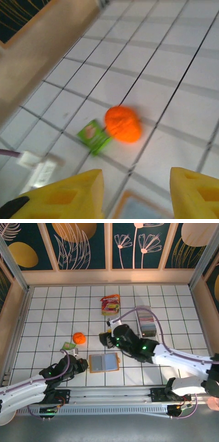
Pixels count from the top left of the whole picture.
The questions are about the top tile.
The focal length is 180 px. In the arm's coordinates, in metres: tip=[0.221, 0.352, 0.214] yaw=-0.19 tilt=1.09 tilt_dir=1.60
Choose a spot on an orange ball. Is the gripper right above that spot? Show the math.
Orange ball: pixel (123, 124)
Where the gripper would land: (191, 209)
Offset right in the picture ≈ -0.084 m
Offset up in the picture ≈ 0.129 m
Picture right, in the arm's axes = (cos(yaw), sin(yaw)) = (cos(-0.19), sin(-0.19)) = (0.982, -0.189)
Picture up, in the arm's axes = (-sin(yaw), cos(yaw)) = (0.189, 0.982)
Move = offset right × picture right + offset up × picture up = -0.084 × (0.982, -0.189) + 0.129 × (0.189, 0.982) = (-0.058, 0.143) m
New position = tip + move = (0.221, 0.352) + (-0.058, 0.143) = (0.163, 0.495) m
Length of the move = √((-0.058)² + 0.143²) = 0.154 m
Lined up (within 0.02 m)? 0.154 ≥ 0.02, so no
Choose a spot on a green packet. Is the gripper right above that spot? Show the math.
Green packet: pixel (94, 135)
Where the gripper would land: (191, 209)
Offset right in the picture ≈ -0.162 m
Offset up in the picture ≈ 0.136 m
Picture right, in the arm's axes = (cos(yaw), sin(yaw)) = (cos(-0.19), sin(-0.19)) = (0.982, -0.189)
Picture up, in the arm's axes = (-sin(yaw), cos(yaw)) = (0.189, 0.982)
Move = offset right × picture right + offset up × picture up = -0.162 × (0.982, -0.189) + 0.136 × (0.189, 0.982) = (-0.133, 0.164) m
New position = tip + move = (0.221, 0.352) + (-0.133, 0.164) = (0.088, 0.516) m
Length of the move = √((-0.133)² + 0.164²) = 0.211 m
Lined up (within 0.02 m)? 0.211 ≥ 0.02, so no
